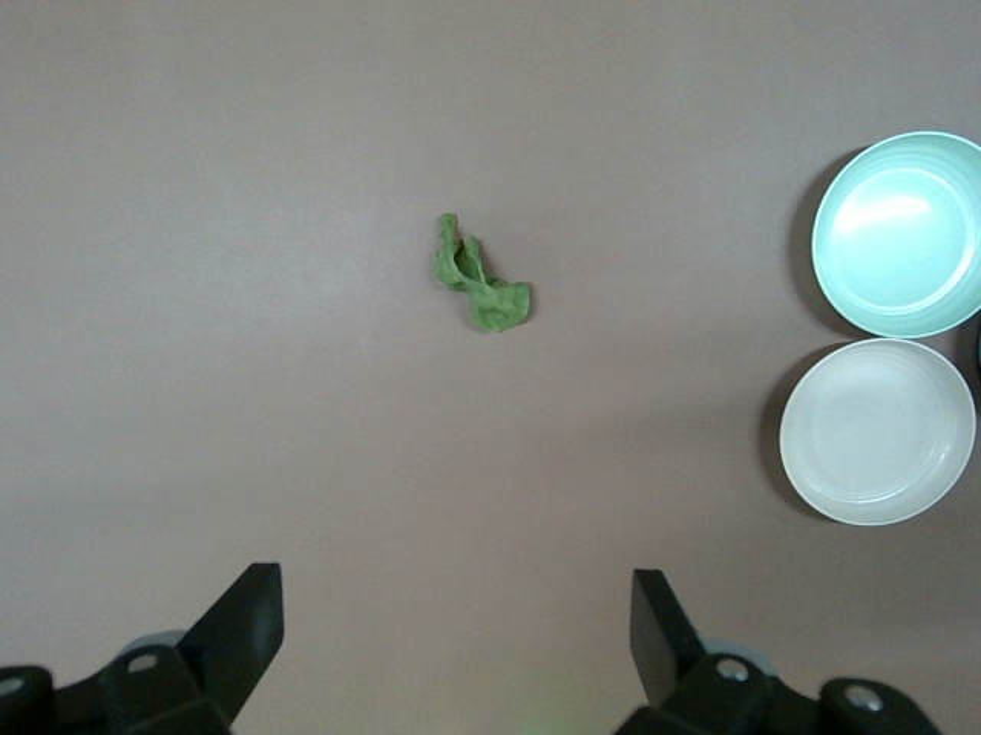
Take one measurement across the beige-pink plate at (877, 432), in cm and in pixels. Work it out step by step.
Physical size ≈ 19.7 cm
Edges: (877, 339), (877, 524)
Apparent size = 524 - 339 = 185 px
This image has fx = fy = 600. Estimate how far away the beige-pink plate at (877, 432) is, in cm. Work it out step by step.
Depth = focal length * physical size / apparent size = 600 * 19.7 / 185 = 63.9 cm
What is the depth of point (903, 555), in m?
0.646
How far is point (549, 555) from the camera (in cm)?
65.5
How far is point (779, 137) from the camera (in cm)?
58.7
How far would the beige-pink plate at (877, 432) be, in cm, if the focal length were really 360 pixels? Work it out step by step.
Depth = focal length * physical size / apparent size = 360 * 19.7 / 185 = 38.3 cm
